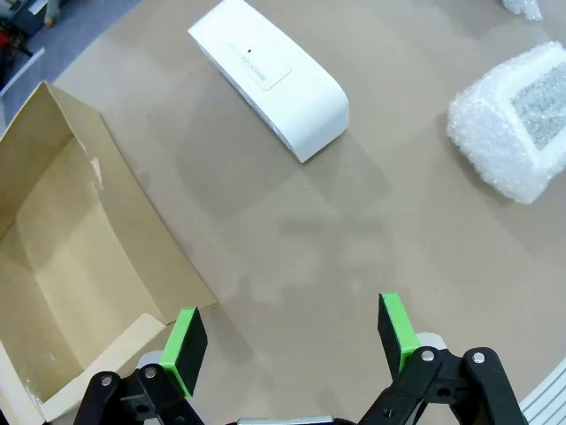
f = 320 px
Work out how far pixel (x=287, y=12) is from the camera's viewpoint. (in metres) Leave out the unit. 0.273
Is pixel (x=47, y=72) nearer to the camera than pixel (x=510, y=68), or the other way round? pixel (x=510, y=68)
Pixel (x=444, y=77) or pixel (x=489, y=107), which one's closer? pixel (x=489, y=107)
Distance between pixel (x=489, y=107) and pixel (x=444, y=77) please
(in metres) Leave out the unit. 0.094
